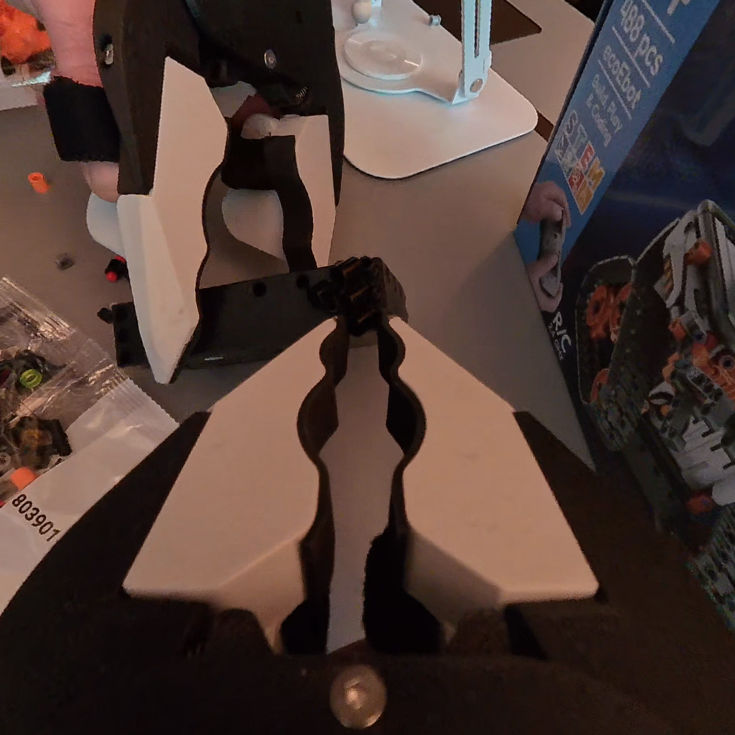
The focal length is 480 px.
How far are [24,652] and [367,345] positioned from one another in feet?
0.678

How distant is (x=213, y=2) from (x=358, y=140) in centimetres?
19.3

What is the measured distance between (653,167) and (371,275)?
0.115 m

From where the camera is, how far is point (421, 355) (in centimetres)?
11.2

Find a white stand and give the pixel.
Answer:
(416, 105)

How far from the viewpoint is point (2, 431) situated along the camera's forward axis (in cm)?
19.7

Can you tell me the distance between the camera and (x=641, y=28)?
17.8 centimetres

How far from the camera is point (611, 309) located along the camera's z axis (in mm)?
207

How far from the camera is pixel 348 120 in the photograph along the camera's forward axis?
1.102ft

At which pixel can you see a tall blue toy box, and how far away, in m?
(730, 227), 0.145 m

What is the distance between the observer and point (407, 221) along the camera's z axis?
0.300 m

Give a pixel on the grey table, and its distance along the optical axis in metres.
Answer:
[447, 252], 0.292 metres

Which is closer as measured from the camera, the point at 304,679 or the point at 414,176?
the point at 304,679

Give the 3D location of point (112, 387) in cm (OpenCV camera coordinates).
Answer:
(-11.4, 0.9, 21.4)

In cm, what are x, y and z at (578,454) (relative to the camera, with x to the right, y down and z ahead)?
(10.5, 4.3, 23.9)

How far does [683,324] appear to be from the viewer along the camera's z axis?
0.167 meters

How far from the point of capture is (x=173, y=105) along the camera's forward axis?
143mm

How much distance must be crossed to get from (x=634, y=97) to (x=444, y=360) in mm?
152
